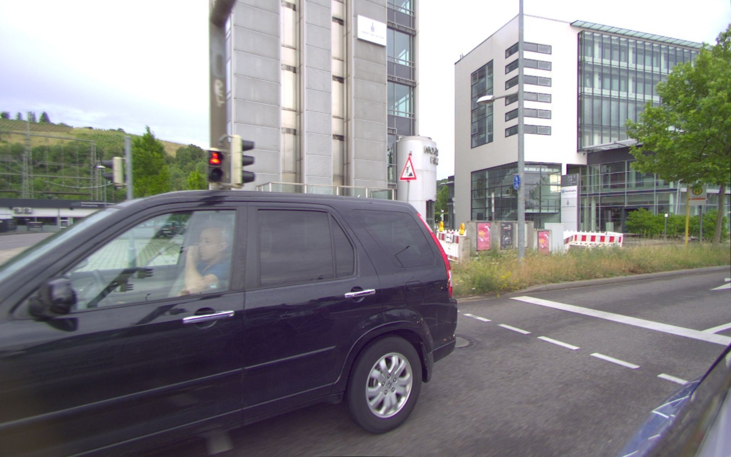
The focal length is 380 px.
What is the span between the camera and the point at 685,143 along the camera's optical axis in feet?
56.1

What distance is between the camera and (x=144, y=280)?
3.22 metres

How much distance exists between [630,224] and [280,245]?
4038 cm

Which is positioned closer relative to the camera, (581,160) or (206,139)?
(206,139)

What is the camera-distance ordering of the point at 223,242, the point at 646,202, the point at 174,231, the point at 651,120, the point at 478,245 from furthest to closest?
the point at 646,202
the point at 651,120
the point at 478,245
the point at 223,242
the point at 174,231

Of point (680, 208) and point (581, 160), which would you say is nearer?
point (680, 208)

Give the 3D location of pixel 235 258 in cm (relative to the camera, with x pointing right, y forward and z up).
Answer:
(-77, 233, -20)

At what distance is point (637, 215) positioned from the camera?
33.6 metres

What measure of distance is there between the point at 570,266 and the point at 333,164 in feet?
50.5

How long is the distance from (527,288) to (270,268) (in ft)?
21.9

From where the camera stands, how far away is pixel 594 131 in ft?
145

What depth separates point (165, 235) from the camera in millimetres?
2017

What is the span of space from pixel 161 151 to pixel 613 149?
1773 inches

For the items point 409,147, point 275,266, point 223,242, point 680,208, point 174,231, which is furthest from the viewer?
point 680,208

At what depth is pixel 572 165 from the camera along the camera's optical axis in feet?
148

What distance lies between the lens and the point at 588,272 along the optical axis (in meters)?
9.93

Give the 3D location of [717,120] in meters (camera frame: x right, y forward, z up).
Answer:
(14.04, 14.89, 3.92)

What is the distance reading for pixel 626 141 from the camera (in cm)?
3943

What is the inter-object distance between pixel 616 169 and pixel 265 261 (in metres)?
47.6

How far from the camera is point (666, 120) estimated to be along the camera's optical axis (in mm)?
17002

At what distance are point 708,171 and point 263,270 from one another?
70.0ft

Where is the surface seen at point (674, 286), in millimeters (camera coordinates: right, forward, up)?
(7493, 9012, -1441)

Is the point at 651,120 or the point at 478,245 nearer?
the point at 478,245
